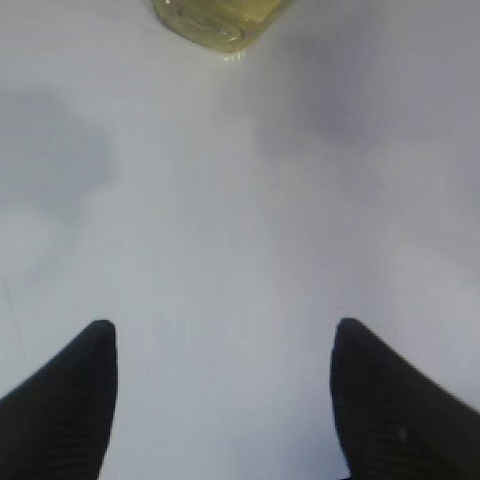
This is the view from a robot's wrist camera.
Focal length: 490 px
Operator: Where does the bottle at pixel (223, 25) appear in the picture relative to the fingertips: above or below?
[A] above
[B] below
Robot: [A] above
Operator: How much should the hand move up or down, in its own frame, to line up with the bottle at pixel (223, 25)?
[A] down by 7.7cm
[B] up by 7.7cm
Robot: [B] up by 7.7cm
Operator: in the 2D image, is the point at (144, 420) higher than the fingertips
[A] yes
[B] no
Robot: [B] no
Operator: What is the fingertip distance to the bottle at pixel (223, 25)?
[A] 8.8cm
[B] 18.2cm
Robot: [B] 18.2cm
